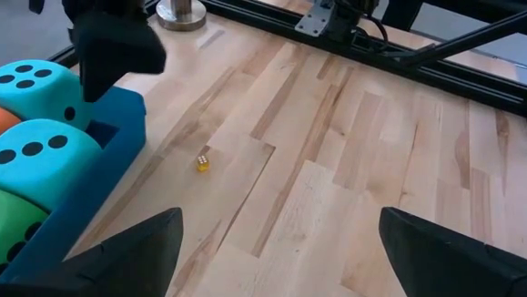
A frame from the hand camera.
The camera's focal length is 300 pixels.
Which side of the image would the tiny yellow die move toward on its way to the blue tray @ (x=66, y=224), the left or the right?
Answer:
Left.
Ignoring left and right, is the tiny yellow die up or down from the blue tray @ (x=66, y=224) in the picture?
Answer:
Up.
